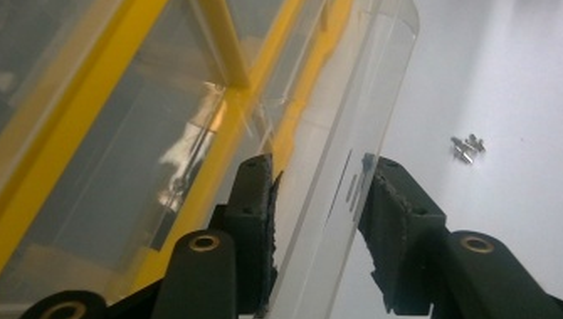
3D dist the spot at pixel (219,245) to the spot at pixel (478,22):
357 millimetres.
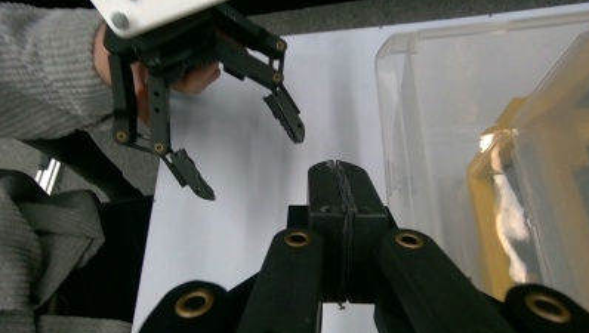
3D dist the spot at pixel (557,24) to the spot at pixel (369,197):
107 millimetres.
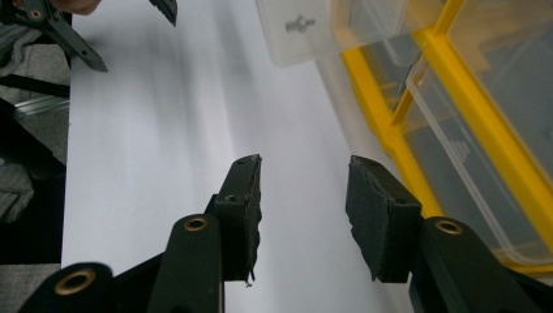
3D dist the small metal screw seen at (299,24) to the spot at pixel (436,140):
119 millimetres.
